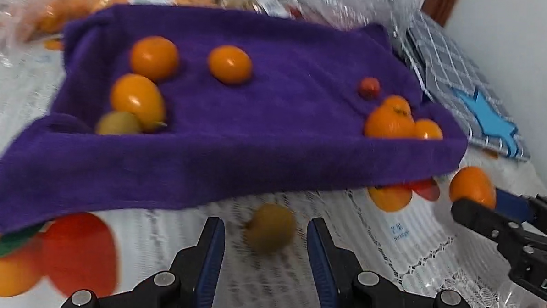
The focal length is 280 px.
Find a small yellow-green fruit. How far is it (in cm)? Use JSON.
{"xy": [270, 233], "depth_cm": 13.4}
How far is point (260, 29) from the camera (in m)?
0.298
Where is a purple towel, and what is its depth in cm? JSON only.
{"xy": [270, 120], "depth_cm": 21.1}
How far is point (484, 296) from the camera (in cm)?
14.3
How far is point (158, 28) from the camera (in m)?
0.255
